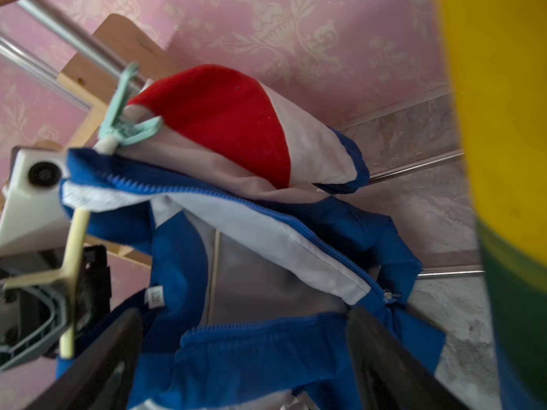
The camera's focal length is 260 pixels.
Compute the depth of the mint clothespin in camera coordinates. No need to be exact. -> Around 17 centimetres.
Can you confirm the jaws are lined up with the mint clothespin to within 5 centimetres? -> Nope.
